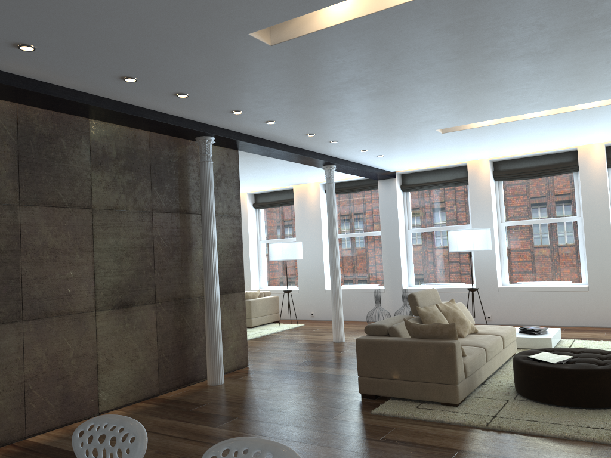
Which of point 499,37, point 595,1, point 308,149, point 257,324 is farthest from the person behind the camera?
point 257,324

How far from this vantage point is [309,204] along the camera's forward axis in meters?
11.7

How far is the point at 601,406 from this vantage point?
174 inches

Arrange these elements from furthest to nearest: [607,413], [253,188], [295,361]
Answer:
[253,188]
[295,361]
[607,413]

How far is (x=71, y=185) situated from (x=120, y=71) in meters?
1.37

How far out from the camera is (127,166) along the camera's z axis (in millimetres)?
5603

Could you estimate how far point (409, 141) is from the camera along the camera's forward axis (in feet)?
24.9

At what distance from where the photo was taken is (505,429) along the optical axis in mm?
4085

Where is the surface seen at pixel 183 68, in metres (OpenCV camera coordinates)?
(-0.99, -1.30, 4.29)

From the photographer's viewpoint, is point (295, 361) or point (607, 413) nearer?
point (607, 413)

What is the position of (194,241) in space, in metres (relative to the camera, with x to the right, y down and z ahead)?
(-1.34, 0.15, 6.35)

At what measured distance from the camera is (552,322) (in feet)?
29.7

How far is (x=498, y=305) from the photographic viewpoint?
31.3 ft

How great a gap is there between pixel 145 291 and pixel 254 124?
2259 mm

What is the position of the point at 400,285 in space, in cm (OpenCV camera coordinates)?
(189, 114, 1056)

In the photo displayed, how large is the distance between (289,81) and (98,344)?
3105 millimetres

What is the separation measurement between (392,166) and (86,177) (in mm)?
6025

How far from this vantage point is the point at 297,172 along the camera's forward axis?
32.6 feet

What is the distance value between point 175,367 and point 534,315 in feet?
20.8

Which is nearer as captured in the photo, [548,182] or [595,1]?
[595,1]

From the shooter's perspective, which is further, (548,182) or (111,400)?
(548,182)

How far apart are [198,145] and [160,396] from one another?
2.96m

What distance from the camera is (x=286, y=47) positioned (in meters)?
3.96
